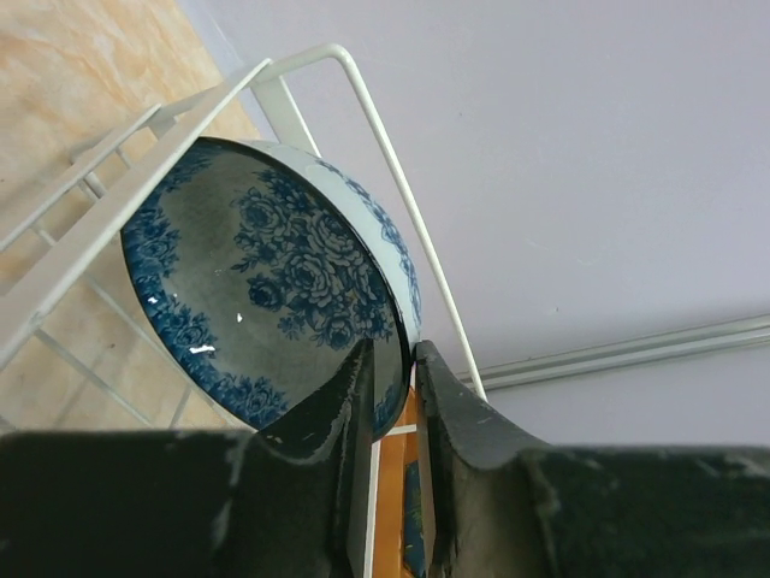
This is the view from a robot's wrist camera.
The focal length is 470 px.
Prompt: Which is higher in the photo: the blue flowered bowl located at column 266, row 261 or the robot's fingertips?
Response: the blue flowered bowl located at column 266, row 261

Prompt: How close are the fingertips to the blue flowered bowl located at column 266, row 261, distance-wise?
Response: 6.6 centimetres

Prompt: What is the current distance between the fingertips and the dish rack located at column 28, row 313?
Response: 9.7 centimetres

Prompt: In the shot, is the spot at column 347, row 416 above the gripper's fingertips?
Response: no

